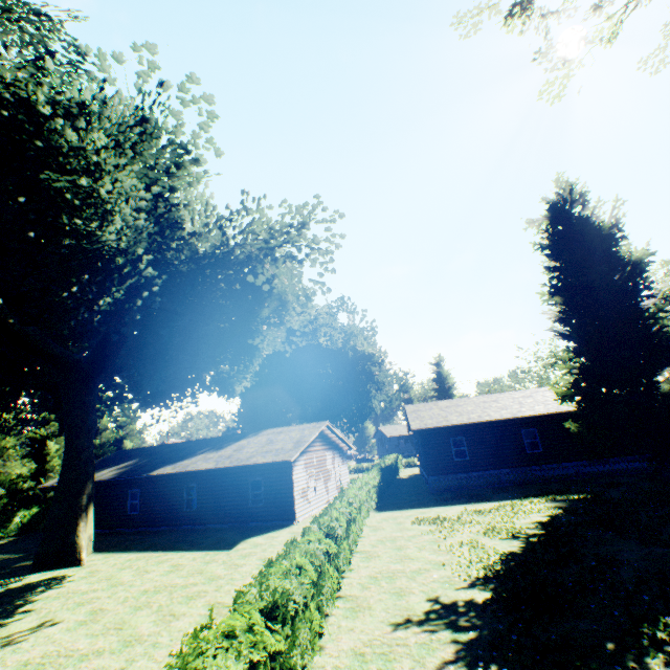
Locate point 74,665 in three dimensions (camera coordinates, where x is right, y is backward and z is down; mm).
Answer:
(-5952, -7664, 7556)

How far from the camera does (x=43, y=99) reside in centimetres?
1150

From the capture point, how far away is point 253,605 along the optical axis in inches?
217

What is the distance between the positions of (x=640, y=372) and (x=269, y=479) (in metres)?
22.7

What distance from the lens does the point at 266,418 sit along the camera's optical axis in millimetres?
42562

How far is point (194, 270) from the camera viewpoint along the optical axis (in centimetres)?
1795

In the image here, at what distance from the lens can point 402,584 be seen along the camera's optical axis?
9.81 meters

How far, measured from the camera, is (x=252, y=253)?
17.5 meters

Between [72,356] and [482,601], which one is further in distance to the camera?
[72,356]

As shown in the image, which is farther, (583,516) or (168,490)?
(168,490)

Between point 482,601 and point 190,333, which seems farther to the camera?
point 190,333

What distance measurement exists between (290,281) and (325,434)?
45.9 ft

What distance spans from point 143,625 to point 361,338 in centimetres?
3393

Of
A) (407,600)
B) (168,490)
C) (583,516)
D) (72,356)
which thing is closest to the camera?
(407,600)

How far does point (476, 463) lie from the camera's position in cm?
2405

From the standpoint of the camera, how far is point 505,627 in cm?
716

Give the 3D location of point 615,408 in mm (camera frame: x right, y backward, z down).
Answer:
(15909, -19031, 4193)

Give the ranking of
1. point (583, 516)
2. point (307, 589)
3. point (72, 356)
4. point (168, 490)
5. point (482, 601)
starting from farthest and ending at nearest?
point (168, 490) > point (72, 356) > point (583, 516) > point (482, 601) > point (307, 589)

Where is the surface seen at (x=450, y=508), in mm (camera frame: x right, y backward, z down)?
(6464, -18719, 9681)

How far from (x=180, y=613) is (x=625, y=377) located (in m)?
24.5

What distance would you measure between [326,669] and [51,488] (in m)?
36.4

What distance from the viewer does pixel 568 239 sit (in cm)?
2272

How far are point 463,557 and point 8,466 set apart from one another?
3529 centimetres
